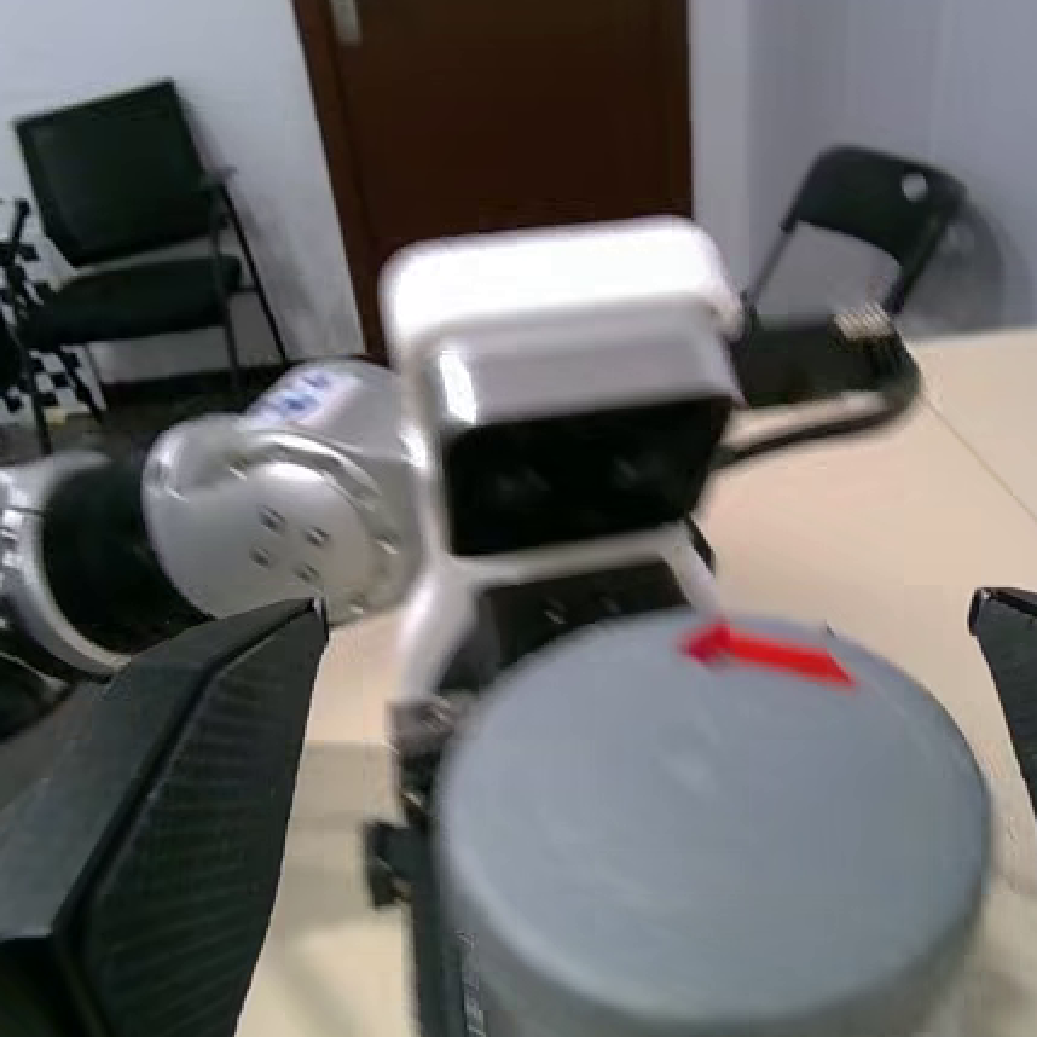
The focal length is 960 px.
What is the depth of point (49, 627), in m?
0.25
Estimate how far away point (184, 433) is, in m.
0.24
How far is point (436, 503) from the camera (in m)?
0.15
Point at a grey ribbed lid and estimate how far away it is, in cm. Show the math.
Location: (716, 866)
Edges: (440, 824), (983, 878)
Apparent size = √((983 - 440)² + (878 - 824)²) = 546 px
True size ≈ 4.4 cm
Depth = focal length · true size / apparent size = 960 · 4.4 / 546 = 7.7 cm
